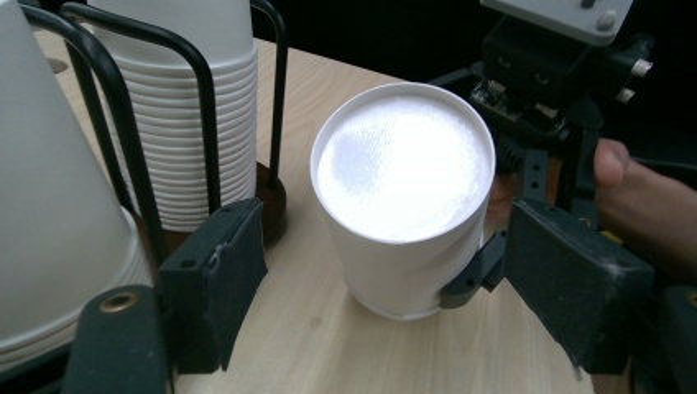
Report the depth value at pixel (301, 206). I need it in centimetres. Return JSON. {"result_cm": 26.3}
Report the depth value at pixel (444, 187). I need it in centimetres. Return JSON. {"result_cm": 10.1}
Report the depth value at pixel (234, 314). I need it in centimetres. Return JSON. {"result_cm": 7.9}
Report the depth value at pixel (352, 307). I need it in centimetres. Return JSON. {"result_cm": 20.4}
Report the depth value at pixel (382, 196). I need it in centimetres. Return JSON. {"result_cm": 10.3}
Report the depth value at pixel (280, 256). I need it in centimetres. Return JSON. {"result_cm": 22.3}
